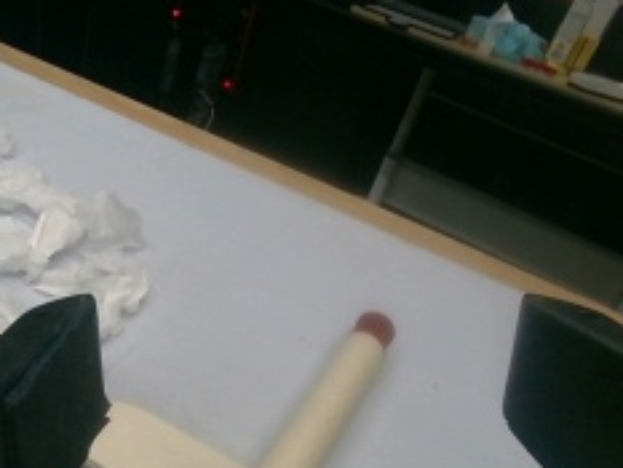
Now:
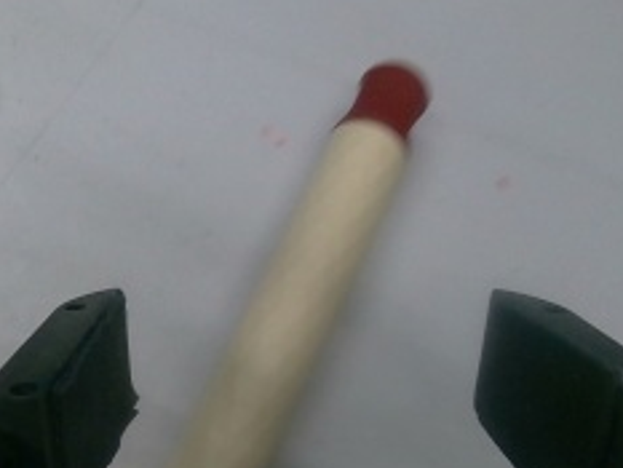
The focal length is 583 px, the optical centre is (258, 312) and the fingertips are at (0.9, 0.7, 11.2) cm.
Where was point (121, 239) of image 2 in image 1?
[220, 371]
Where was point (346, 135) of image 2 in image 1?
[354, 337]
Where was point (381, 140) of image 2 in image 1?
[373, 343]
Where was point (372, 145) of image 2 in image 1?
[368, 346]
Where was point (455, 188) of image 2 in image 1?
[410, 382]
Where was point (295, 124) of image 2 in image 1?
[321, 334]
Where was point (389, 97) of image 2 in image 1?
[375, 325]
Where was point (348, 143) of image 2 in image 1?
[353, 342]
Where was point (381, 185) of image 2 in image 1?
[370, 371]
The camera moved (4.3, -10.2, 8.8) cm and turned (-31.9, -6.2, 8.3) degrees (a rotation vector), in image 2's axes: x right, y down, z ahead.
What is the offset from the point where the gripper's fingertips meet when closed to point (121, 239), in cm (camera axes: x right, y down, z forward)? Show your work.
Match in image 1: (220, 371)
Lens distortion: small
With the camera's turn undone = (220, 371) rotated by (31.9, 6.2, -8.3) degrees = (268, 28)
Disparity in y = 28 - 239 = -211 px
Pixels from centre = 28 - 312 = -284 px
Depth = (focal length · move down - pixels from centre · move ahead) / disparity = (583 · (-10.2) - (-284) · 8.8) / (-211) = (-5946.6 - (-2499.2)) / (-211) = -3447.4 / (-211) = 16.3 cm
Right of the camera = (x - centre x) · depth / focal length = (121 - 258) · 16.3 / 583 = -3.8 cm
Down from the camera = (y - centre y) · depth / focal length = (239 - 312) · 16.3 / 583 = -2.0 cm
Offset = (right, down, depth) - fingertips = (-3.8, -2.0, 16.3) - (0.9, 0.7, 11.2) = (-4.7, -2.7, 5.1) cm
Would closing now pinch that exact spot? no
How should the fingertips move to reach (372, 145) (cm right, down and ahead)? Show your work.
Match in image 1: (368, 346)
Lens distortion: small
With the camera's turn undone = (368, 346) rotated by (31.9, 6.2, -8.3) degrees = (436, -35)
Disparity in y = -35 - 145 = -180 px
Pixels from centre = -35 - 312 = -347 px
Depth = (focal length · move down - pixels from centre · move ahead) / disparity = (583 · (-10.2) - (-347) · 8.8) / (-180) = (-5946.6 - (-3053.6)) / (-180) = -2893 / (-180) = 16.1 cm
Right of the camera = (x - centre x) · depth / focal length = (372 - 258) · 16.1 / 583 = 3.1 cm
Down from the camera = (y - centre y) · depth / focal length = (145 - 312) · 16.1 / 583 = -4.6 cm
Offset = (right, down, depth) - fingertips = (3.1, -4.6, 16.1) - (0.9, 0.7, 11.2) = (2.2, -5.3, 4.9) cm
Would closing now pinch that exact spot? no
